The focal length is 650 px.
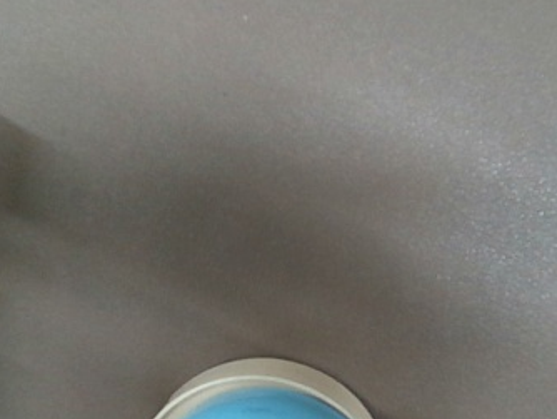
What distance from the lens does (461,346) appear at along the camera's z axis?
0.152 meters

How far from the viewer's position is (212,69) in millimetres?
158

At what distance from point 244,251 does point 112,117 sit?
46 millimetres

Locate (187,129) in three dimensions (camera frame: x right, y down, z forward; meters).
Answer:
(-0.022, -0.019, 0.159)

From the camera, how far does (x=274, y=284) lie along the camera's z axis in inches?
6.19

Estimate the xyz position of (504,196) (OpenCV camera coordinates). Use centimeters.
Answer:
(5.3, -0.3, 15.0)

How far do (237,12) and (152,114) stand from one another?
0.031 m

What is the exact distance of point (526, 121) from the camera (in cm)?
14.9

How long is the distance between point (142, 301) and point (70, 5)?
73 mm

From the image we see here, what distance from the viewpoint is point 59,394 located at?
16.4 centimetres

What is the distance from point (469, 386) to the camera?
0.152 m

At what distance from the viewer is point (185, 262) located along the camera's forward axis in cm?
16.0

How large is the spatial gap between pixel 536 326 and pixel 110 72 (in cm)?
11.9

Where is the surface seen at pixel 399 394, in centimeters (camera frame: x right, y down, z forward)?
(3.0, 4.5, 15.4)

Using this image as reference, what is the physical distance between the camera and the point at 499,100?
0.150m

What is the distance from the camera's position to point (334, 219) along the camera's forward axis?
0.155 metres

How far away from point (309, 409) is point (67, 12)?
0.110 meters

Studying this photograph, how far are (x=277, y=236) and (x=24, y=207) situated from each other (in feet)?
0.210
